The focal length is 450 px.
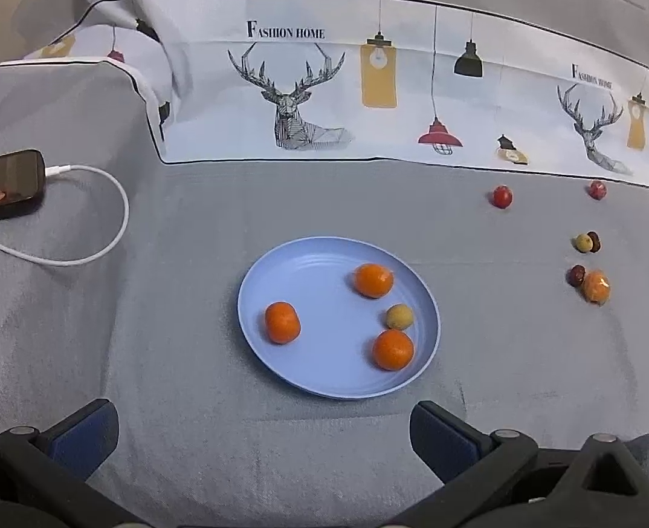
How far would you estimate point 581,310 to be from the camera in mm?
495

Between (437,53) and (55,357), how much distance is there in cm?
71.1

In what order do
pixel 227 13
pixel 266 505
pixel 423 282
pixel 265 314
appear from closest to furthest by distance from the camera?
pixel 266 505 → pixel 265 314 → pixel 423 282 → pixel 227 13

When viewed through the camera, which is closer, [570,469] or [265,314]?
[570,469]

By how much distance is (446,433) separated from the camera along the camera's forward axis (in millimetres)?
111

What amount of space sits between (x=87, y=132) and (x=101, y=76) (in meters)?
0.12

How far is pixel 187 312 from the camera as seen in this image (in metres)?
0.43

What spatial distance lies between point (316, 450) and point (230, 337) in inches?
5.29

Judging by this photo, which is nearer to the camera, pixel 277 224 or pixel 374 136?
pixel 277 224

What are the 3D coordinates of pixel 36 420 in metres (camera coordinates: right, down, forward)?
(-0.179, 0.097, 0.227)

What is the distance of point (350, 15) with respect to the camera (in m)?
0.65

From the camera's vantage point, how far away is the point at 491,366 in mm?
423

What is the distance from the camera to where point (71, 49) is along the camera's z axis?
1.735 feet

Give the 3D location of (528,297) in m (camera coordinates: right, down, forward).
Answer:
(0.245, 0.036, 0.498)

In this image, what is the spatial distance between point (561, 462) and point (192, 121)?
671mm

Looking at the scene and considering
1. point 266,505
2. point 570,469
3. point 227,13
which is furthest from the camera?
point 227,13

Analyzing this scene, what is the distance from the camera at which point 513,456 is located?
3.32 inches

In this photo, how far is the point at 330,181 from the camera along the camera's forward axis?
0.61 meters

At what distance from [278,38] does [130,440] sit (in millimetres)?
610

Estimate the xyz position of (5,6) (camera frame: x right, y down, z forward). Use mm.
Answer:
(-669, -590, 681)

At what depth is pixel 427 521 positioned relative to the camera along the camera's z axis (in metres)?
0.06

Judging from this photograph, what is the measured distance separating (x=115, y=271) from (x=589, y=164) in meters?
0.83

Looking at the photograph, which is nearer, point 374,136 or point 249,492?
point 249,492
